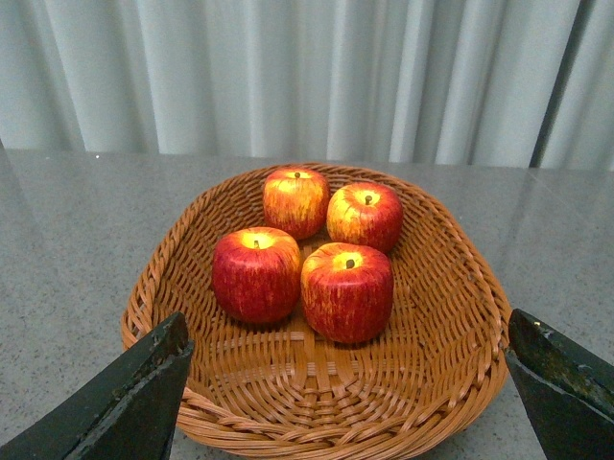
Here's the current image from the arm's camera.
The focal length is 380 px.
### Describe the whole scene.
A round brown wicker basket holding four red and yellow apples sits on a grey speckled surface. Two dark gripper fingers reach in from the lower left and lower right. A pale panel or curtain with vertical folds stands in the background.

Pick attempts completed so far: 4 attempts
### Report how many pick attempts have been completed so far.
4 attempts

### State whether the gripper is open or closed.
Open

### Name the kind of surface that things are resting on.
A grey speckled surface

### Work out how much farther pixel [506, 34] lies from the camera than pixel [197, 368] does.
34.2 centimetres.

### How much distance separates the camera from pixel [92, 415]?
Around 6.4 centimetres.

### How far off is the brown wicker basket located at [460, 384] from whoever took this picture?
Roughly 18.0 centimetres from the viewpoint.

